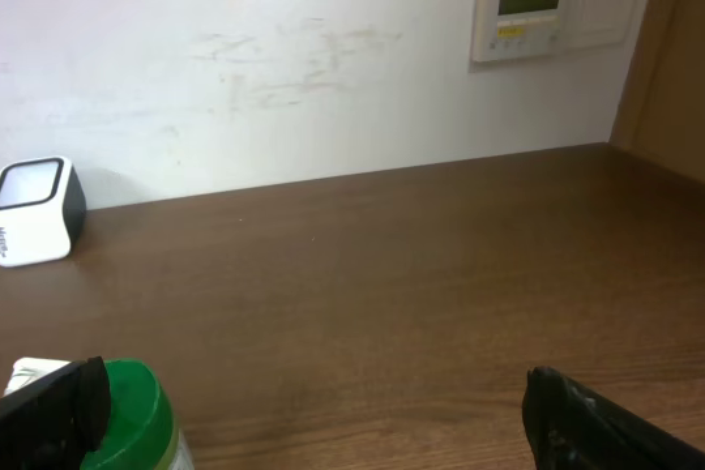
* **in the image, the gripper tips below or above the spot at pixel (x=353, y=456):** above
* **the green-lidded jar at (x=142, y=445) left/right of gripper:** left
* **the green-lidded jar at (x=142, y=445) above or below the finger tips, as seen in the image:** below
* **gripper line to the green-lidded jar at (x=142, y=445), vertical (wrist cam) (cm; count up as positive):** -9.4
